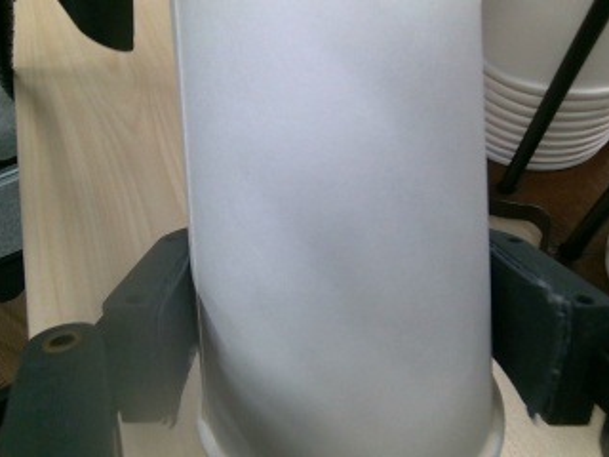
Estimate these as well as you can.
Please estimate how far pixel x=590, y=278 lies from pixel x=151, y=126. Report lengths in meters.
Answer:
Close to 0.238 m.
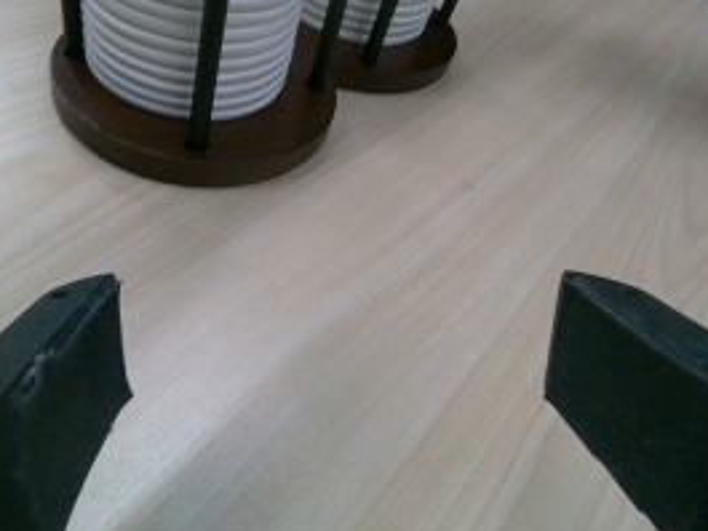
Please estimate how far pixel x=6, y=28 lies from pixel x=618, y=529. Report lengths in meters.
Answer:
Close to 0.271 m.
